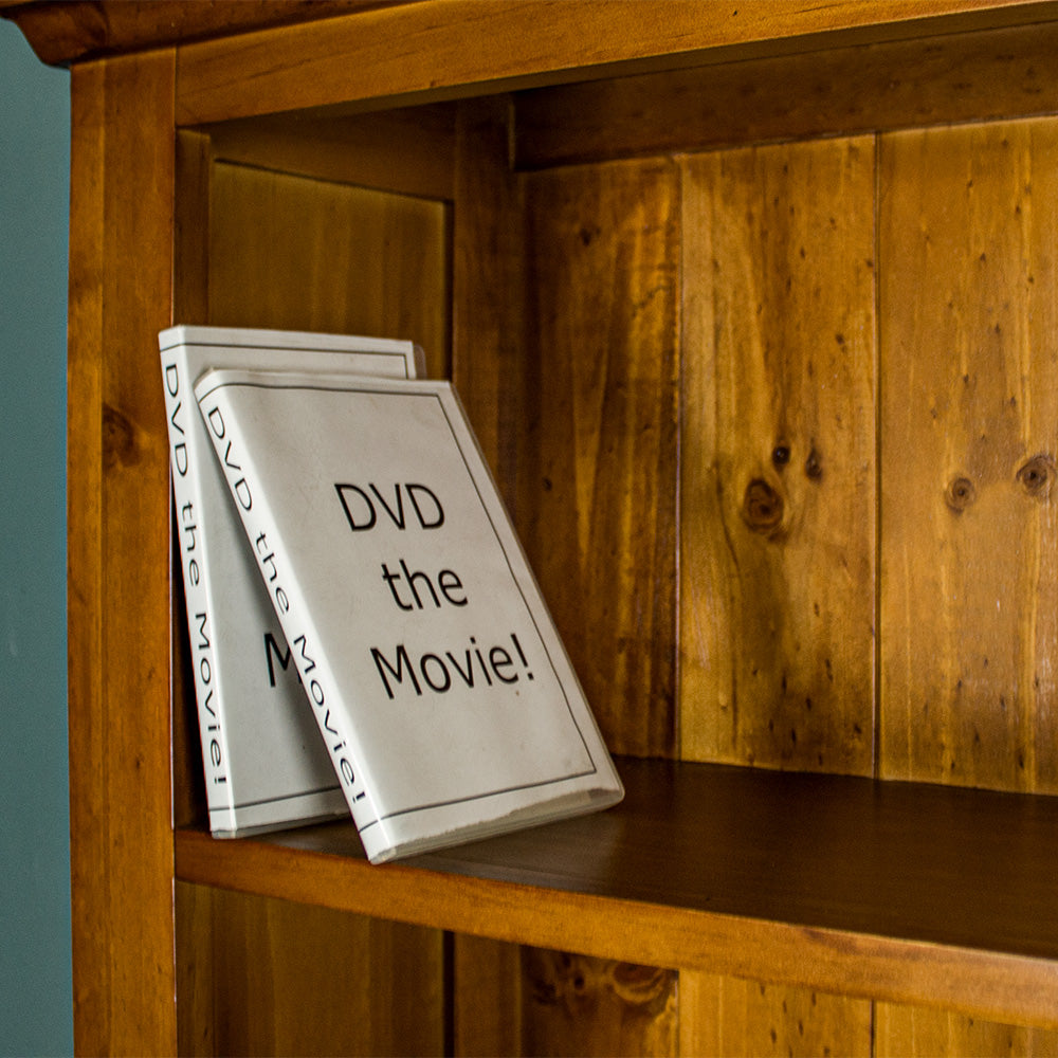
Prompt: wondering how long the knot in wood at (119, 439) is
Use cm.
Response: 2.3 centimeters

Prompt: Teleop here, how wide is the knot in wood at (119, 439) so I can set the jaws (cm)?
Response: 1.3 centimeters

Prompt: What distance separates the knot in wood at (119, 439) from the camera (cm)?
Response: 71.5 centimeters

